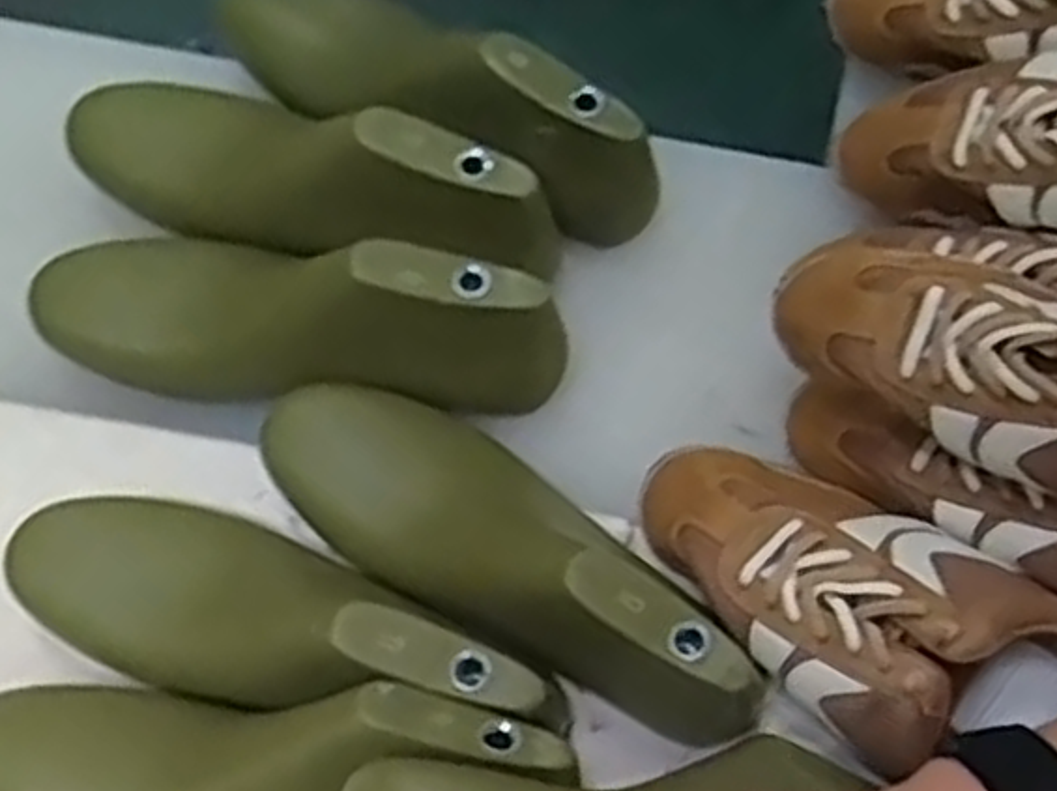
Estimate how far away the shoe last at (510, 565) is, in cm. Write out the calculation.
Edges: (266, 420), (764, 692)
True size: about 24.2 cm
Apparent size = sqrt((764 - 266)^2 + (692 - 420)^2) = 567 px
Focal length: about 1290 px
Distance = focal length * true size / apparent size = 1290 * 24.2 / 567 = 55.1 cm
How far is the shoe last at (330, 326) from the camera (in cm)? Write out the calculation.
Edges: (27, 309), (566, 333)
True size: about 24.4 cm
Apparent size = sqrt((566 - 27)^2 + (333 - 309)^2) = 540 px
Distance = focal length * true size / apparent size = 1290 * 24.4 / 540 = 58.3 cm
